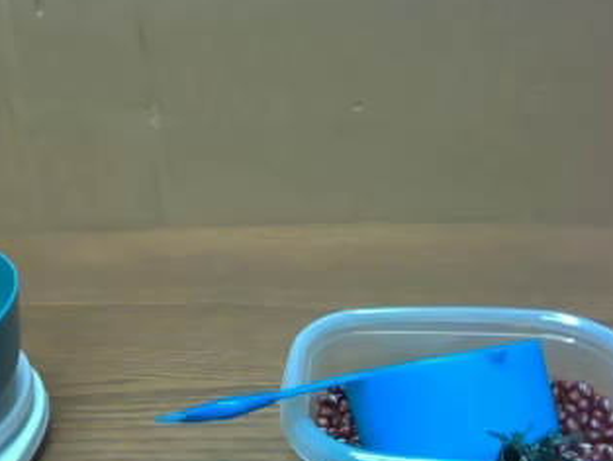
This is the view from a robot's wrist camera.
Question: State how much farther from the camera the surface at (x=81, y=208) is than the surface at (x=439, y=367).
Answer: 37.7 cm

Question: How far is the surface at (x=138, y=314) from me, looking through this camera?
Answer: 48.8 cm

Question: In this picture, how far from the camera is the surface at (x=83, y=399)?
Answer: 39.1 cm

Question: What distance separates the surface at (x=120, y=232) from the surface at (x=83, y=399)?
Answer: 27.4 cm

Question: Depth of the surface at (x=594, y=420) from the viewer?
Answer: 31.4 cm

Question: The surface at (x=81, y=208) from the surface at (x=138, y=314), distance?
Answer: 20.3 cm

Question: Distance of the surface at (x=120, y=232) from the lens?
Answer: 63.8 cm

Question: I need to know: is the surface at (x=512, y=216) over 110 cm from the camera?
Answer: No

